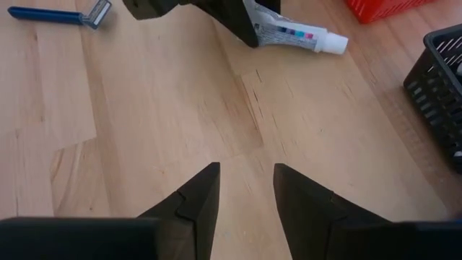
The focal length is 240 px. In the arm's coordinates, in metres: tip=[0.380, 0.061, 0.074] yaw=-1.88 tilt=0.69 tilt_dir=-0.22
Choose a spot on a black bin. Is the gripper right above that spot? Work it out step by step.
Black bin: pixel (432, 82)
Spot straight below the gripper: (250, 188)
Error right in the picture ≈ 0.136 m
Error up in the picture ≈ 0.072 m
Picture right, in the arm's axes = (cos(yaw), sin(yaw)) = (cos(-1.88), sin(-1.88)) = (-0.304, -0.953)
Picture up, in the arm's axes = (-sin(yaw), cos(yaw)) = (0.953, -0.304)
Move = error right × picture right + error up × picture up = 0.136 × (-0.304, -0.953) + 0.072 × (0.953, -0.304) = (0.027, -0.151) m
New position = tip + move = (0.380, 0.061) + (0.027, -0.151) = (0.407, -0.090) m
Distance to move = √(0.027² + (-0.151)²) = 0.153 m
Lined up (within 0.02 m)? 0.153 ≥ 0.02, so no
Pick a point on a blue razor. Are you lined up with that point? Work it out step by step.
Blue razor: pixel (58, 16)
Spot straight below the gripper: (250, 188)
Error right in the picture ≈ -0.199 m
Error up in the picture ≈ 0.178 m
Picture right, in the arm's axes = (cos(yaw), sin(yaw)) = (cos(-1.88), sin(-1.88)) = (-0.304, -0.953)
Picture up, in the arm's axes = (-sin(yaw), cos(yaw)) = (0.953, -0.304)
Move = error right × picture right + error up × picture up = -0.199 × (-0.304, -0.953) + 0.178 × (0.953, -0.304) = (0.230, 0.136) m
New position = tip + move = (0.380, 0.061) + (0.230, 0.136) = (0.610, 0.197) m
Distance to move = √(0.230² + 0.136²) = 0.267 m
Lined up (within 0.02 m)? 0.267 ≥ 0.02, so no
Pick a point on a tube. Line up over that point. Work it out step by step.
Tube: pixel (278, 31)
Spot straight below the gripper: (250, 188)
Error right in the picture ≈ 0.030 m
Error up in the picture ≈ 0.140 m
Picture right, in the arm's axes = (cos(yaw), sin(yaw)) = (cos(-1.88), sin(-1.88)) = (-0.304, -0.953)
Picture up, in the arm's axes = (-sin(yaw), cos(yaw)) = (0.953, -0.304)
Move = error right × picture right + error up × picture up = 0.030 × (-0.304, -0.953) + 0.140 × (0.953, -0.304) = (0.124, -0.071) m
New position = tip + move = (0.380, 0.061) + (0.124, -0.071) = (0.504, -0.010) m
Distance to move = √(0.124² + (-0.071)²) = 0.143 m
Lined up before the move (within 0.02 m)? 0.143 ≥ 0.02, so no
